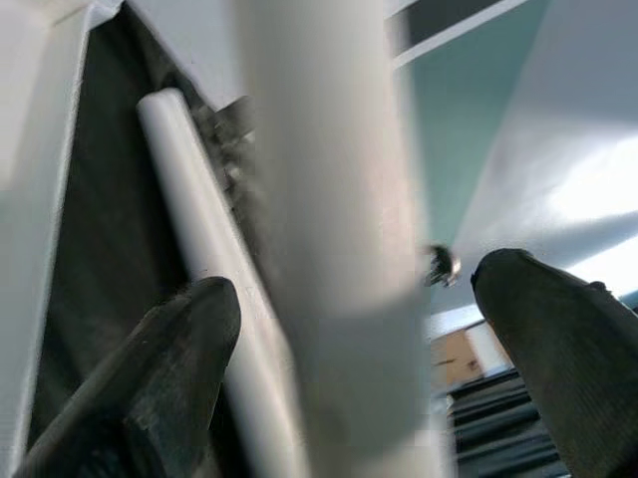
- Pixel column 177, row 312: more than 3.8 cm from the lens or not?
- Yes
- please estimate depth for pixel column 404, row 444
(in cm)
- 8.2 cm
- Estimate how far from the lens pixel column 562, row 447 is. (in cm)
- 6.9 cm
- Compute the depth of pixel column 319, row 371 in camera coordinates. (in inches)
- 3.3 in
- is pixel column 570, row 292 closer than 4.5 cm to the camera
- No
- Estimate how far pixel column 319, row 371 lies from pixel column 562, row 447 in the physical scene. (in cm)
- 4.5 cm
